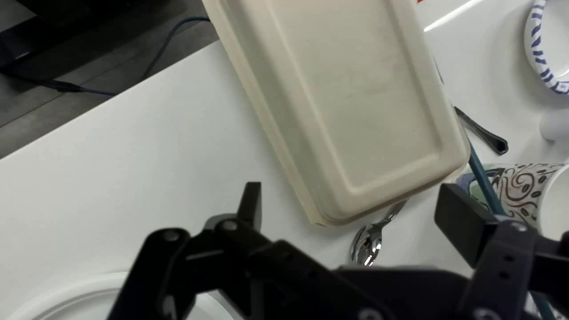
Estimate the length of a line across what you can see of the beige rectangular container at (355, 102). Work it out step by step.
Physical span ≈ 13.5 cm
Edges: (259, 118), (426, 46)
Span in the image = √((426 − 259)² + (118 − 46)²) = 182 px
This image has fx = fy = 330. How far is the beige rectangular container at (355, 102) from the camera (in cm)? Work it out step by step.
Depth = focal length × physical span / span in the image = 330 × 13.5 / 182 = 24.5 cm
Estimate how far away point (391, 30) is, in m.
0.229
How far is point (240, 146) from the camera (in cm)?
30.7
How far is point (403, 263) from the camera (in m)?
0.372
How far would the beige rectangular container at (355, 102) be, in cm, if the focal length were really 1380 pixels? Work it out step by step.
Depth = focal length × physical span / span in the image = 1380 × 13.5 / 182 = 102.4 cm
